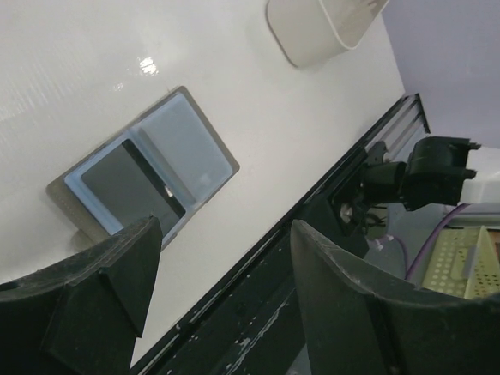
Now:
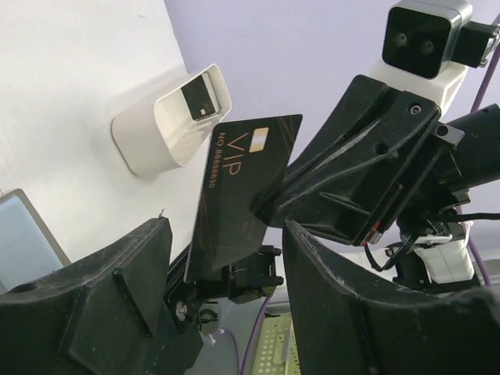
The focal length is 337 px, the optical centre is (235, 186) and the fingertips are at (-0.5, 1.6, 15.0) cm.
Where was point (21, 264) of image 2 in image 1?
[191, 158]
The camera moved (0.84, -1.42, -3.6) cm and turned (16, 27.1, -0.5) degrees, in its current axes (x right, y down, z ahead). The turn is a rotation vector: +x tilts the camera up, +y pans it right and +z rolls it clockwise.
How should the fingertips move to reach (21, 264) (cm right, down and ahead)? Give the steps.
In image 1: (191, 158)
Lens distortion: small, but the point shifts too little to triangulate reliably
Depth ≈ 29.8 cm
Right of the camera ≈ -19.1 cm
Down from the camera ≈ 7.0 cm
From the fingertips = (right, down, depth) − fingertips = (-19.1, 7.0, 29.8) − (-0.5, 1.6, 15.0) = (-18.6, 5.4, 14.8) cm
Between the fingers? no
